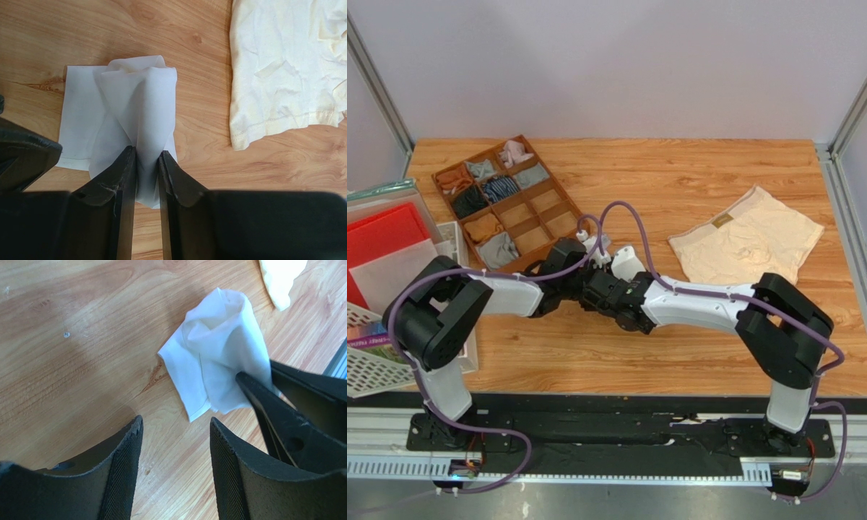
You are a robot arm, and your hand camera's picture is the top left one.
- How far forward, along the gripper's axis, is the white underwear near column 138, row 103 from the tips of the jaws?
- 1.5 centimeters.
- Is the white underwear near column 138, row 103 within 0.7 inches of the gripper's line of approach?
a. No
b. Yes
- a.
